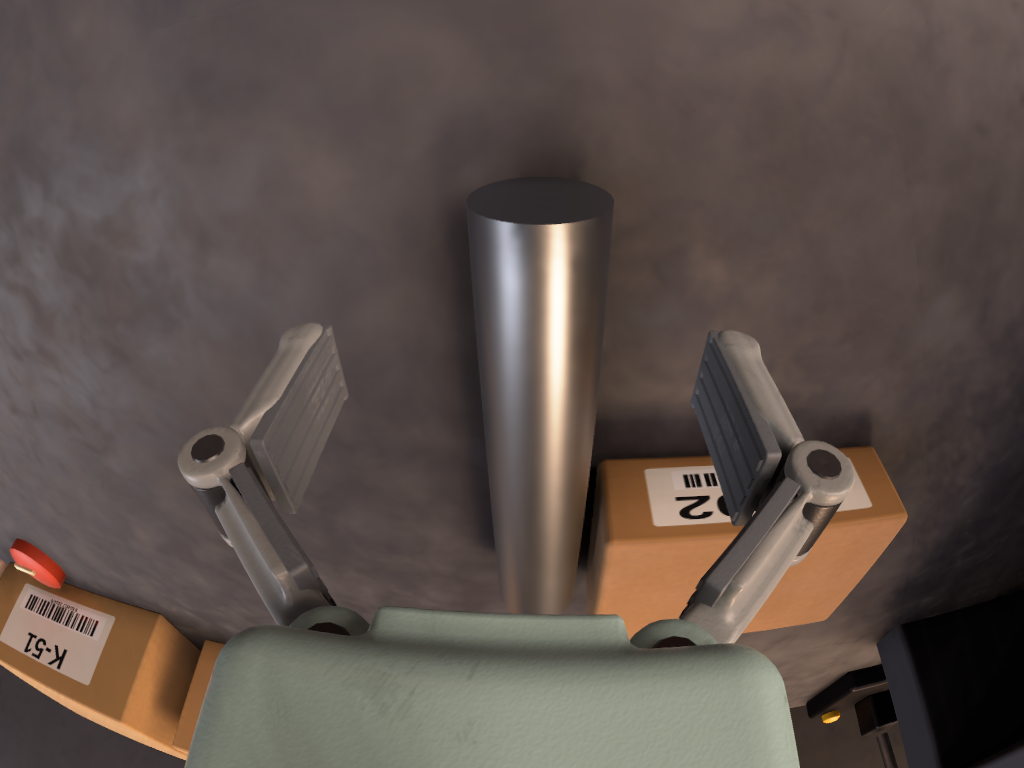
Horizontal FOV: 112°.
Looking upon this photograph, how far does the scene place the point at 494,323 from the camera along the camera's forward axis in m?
0.180

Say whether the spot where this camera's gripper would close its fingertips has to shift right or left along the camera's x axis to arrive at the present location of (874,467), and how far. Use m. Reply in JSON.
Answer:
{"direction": "right", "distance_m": 0.213}

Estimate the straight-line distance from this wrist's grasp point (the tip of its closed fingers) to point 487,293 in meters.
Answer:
0.046

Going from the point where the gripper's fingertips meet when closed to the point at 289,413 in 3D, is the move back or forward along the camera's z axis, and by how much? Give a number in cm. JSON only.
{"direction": "back", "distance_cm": 3.0}

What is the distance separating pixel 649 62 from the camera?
0.157m

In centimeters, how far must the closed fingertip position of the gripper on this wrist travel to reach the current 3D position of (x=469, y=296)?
9.5

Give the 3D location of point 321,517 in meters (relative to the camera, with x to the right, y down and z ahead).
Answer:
(-0.131, 0.092, 0.337)

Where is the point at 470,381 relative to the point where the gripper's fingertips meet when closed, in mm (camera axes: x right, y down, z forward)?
(-22, 5, 118)

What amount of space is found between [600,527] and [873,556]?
17.4 centimetres

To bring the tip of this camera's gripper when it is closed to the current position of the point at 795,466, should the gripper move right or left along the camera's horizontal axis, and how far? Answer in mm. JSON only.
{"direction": "right", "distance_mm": 52}

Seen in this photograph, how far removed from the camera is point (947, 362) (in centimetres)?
23.1

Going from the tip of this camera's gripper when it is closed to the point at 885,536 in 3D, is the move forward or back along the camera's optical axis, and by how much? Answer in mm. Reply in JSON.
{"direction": "forward", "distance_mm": 101}

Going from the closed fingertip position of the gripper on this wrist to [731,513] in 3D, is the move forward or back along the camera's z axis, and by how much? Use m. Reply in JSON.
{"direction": "back", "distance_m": 0.029}

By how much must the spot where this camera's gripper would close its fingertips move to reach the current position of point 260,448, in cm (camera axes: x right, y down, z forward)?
(-5.3, 1.9, -3.9)

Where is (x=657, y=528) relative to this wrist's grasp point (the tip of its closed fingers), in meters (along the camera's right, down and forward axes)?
(0.070, 0.077, 0.107)

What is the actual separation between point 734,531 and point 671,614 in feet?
0.275

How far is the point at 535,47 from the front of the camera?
157mm

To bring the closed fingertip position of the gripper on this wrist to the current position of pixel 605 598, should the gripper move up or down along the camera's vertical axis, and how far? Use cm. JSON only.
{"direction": "down", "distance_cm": 12.6}

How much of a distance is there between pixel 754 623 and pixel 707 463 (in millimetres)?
132

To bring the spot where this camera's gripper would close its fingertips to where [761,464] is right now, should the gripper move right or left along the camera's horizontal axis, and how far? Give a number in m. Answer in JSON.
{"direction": "right", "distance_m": 0.048}
